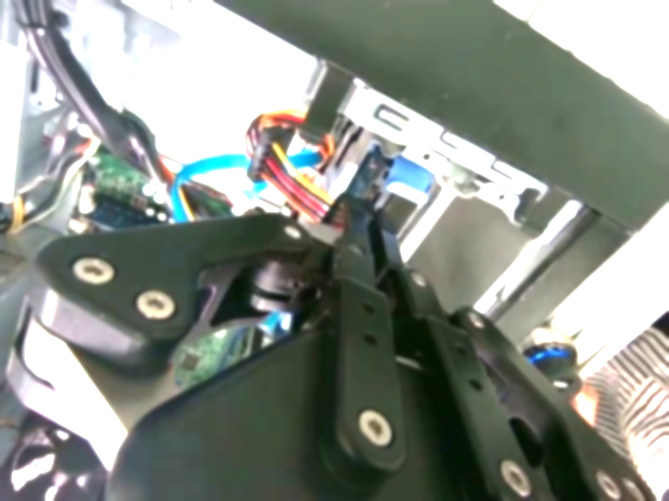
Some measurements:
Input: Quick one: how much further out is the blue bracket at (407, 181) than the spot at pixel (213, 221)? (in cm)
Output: 6.1
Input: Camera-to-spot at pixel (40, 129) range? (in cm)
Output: 22.3
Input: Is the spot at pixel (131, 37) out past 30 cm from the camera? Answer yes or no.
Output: no
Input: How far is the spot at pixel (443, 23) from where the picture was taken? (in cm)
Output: 11.7
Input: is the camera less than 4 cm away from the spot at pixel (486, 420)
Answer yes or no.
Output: no
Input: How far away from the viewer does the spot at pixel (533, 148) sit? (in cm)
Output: 13.7
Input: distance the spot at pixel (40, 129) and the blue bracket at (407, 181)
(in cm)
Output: 20.2
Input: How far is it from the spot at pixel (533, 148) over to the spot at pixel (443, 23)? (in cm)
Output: 5.1
